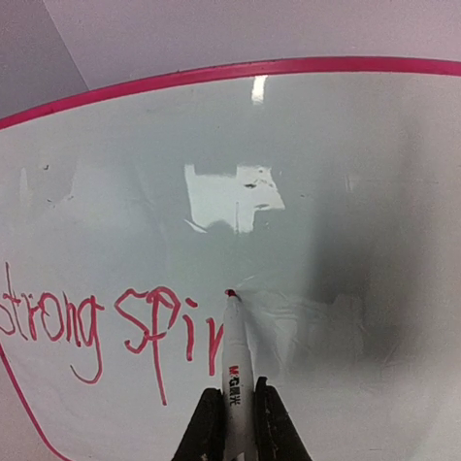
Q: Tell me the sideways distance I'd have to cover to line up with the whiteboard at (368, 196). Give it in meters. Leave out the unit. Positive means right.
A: 0.049
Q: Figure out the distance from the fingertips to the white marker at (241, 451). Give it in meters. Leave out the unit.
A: 0.032
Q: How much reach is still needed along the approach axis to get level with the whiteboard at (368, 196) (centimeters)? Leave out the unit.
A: 5.6
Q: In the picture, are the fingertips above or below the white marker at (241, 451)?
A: above
